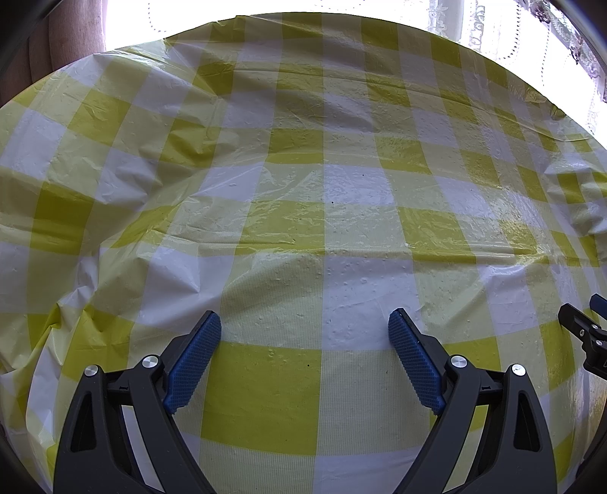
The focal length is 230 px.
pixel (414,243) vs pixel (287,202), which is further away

pixel (287,202)

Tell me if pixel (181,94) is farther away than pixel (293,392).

yes

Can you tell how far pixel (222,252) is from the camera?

approx. 14.8 cm

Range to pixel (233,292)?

approx. 12.8 cm

